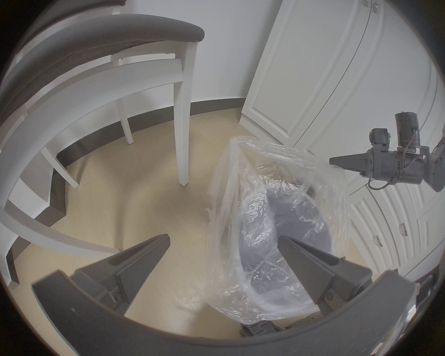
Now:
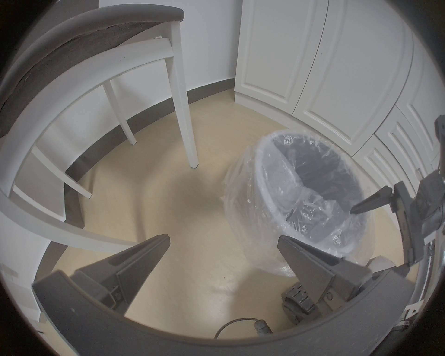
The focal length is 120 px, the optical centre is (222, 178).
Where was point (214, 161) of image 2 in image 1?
[203, 182]
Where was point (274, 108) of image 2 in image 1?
[274, 139]
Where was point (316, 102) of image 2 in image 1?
[317, 144]
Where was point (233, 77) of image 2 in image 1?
[244, 97]
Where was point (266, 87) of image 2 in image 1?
[272, 118]
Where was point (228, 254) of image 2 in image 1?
[198, 277]
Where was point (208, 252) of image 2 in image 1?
[179, 271]
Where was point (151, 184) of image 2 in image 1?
[137, 192]
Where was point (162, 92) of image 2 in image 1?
[171, 97]
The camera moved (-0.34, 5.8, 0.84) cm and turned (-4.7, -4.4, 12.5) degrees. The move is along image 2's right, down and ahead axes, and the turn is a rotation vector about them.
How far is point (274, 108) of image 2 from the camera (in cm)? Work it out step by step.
Match in image 1: (274, 139)
Lens distortion: too large to triangulate
Depth ≈ 60.8 cm
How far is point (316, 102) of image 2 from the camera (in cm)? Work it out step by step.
Match in image 1: (317, 144)
Lens distortion: too large to triangulate
Depth ≈ 41.8 cm
